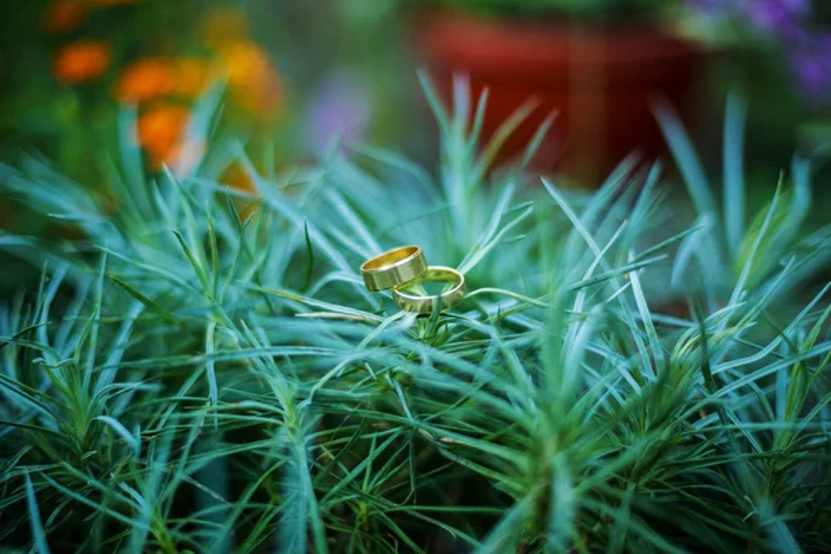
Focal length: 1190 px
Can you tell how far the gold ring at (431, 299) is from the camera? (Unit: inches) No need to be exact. 14 inches, roughly.
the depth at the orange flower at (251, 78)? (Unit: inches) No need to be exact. Close to 26 inches.
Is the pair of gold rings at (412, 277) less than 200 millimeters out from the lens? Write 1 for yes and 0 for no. 0
